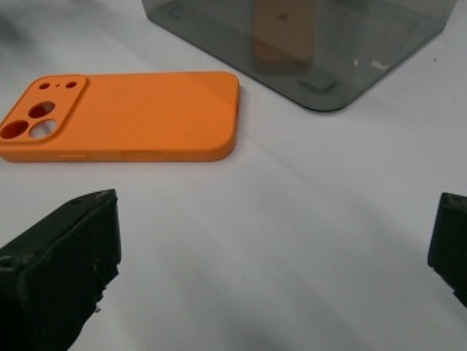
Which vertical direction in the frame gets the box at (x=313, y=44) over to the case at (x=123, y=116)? Down
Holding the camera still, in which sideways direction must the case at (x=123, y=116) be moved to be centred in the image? Right
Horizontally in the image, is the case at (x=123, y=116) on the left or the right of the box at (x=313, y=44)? Left
